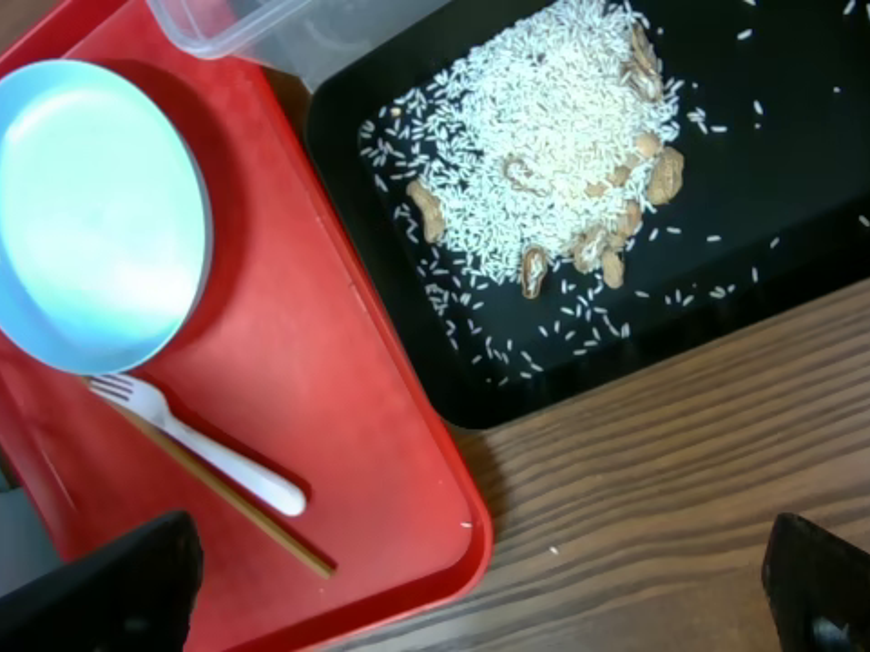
* **the white fork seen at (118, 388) side relative to gripper (left/right):** left
* **fingertips to the white fork along approach axis (m):** 0.25
